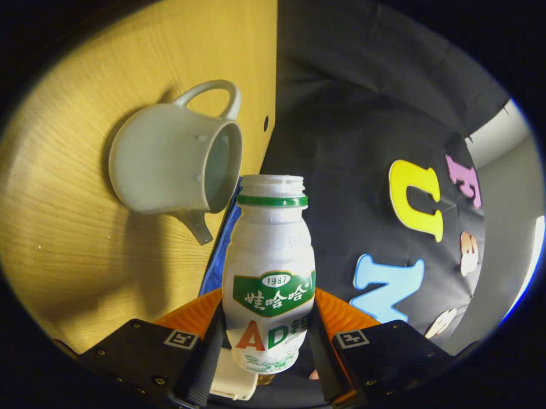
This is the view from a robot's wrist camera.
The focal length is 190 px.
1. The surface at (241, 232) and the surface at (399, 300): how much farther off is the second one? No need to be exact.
311 millimeters.
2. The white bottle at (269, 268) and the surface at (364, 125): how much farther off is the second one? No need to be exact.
501 millimeters.
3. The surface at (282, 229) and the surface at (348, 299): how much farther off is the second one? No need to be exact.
336 millimeters.
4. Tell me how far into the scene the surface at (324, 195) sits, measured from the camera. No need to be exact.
539 millimeters.
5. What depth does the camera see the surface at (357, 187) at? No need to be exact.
541 millimeters.
